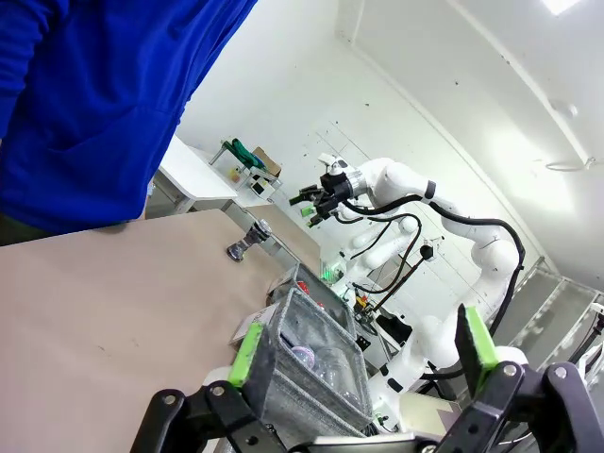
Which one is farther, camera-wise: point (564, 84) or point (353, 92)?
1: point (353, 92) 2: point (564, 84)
1
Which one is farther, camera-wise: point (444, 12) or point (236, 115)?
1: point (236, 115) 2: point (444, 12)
1
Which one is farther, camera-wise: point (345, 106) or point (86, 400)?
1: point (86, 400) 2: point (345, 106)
2
